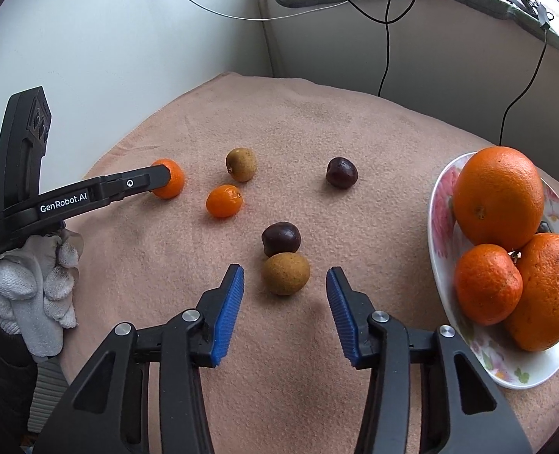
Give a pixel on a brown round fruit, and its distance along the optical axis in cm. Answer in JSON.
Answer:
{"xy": [287, 273], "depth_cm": 12.3}

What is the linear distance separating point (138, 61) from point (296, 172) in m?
0.298

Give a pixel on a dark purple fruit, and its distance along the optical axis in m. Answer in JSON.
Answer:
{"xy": [281, 239], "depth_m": 0.139}

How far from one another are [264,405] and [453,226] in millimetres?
156

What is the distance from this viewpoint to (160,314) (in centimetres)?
13.9

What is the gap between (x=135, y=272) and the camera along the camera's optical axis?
161 millimetres

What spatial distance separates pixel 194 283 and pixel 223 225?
0.164 feet

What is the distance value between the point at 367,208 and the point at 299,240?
5.9 cm

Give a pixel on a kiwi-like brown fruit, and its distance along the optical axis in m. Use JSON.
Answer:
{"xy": [241, 164], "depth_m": 0.182}

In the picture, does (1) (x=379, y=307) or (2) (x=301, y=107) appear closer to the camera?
(1) (x=379, y=307)

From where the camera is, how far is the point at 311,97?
0.254m

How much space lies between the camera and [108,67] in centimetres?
19.8

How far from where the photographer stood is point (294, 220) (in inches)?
6.55

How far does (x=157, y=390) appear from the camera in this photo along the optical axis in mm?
107

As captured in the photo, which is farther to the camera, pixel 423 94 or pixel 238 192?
pixel 423 94

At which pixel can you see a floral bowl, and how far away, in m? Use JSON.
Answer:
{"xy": [442, 208], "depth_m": 0.119}

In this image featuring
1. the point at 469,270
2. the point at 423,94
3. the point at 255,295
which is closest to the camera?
the point at 469,270

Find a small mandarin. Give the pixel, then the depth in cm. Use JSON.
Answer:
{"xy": [224, 201], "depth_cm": 16.9}

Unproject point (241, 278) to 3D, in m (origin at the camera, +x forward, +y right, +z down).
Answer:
(0.119, -0.020, 0.027)

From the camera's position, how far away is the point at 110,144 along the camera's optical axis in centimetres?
26.5

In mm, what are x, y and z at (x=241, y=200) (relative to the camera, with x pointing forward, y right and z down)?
(177, -29, -20)

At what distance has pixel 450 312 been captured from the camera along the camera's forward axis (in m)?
0.083
